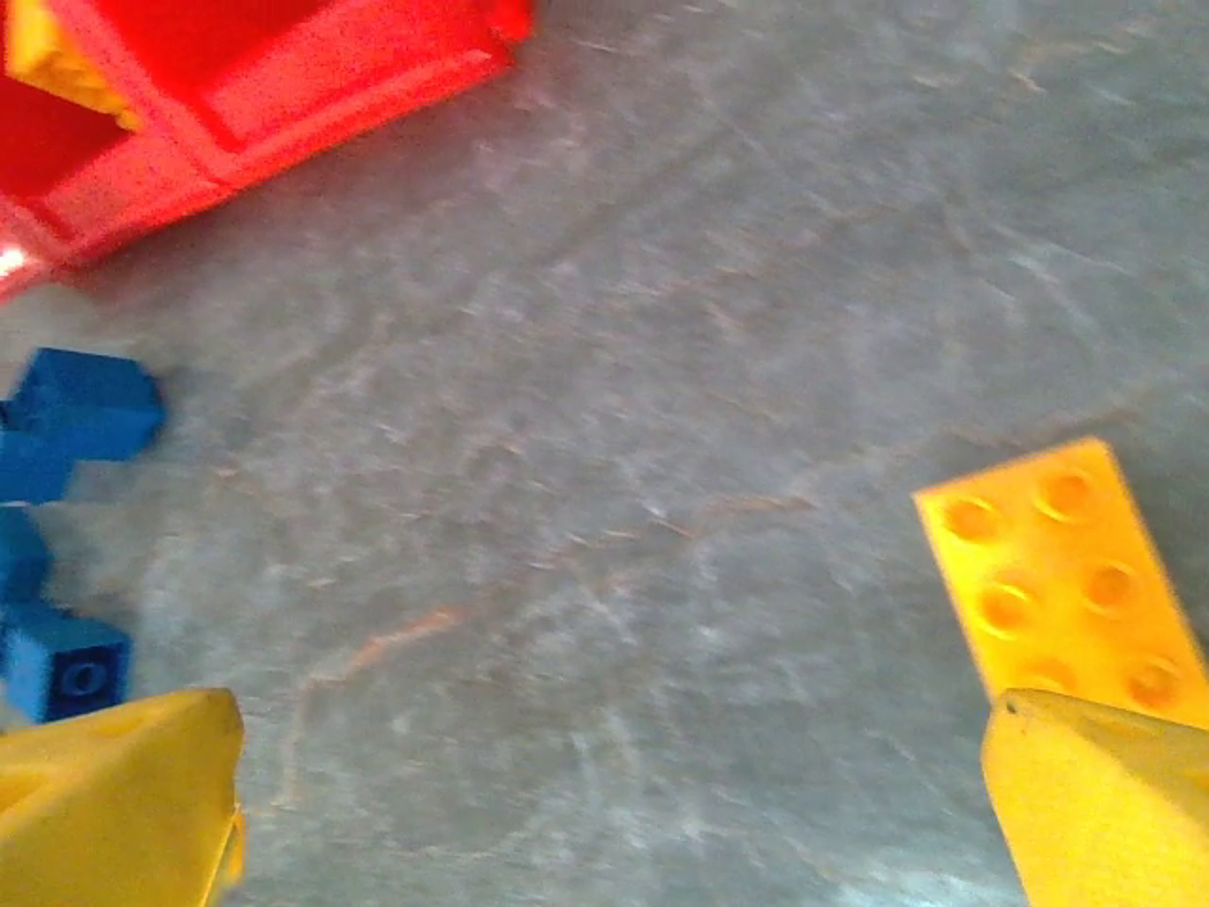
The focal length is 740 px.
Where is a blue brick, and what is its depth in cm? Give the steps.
Position in the image: (89, 405)
Opposite edges: (80, 457), (94, 354)
Size in the image = sqrt((94 - 80)^2 + (457 - 354)^2) = 104 px
Real size: about 4.3 cm
Distance = focal length * real size / size in the image = 740 * 4.3 / 104 = 30.6 cm
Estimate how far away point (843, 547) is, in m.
0.156
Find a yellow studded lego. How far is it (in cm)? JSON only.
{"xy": [1060, 586], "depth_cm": 12.5}
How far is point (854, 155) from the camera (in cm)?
15.9
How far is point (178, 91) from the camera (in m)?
0.222
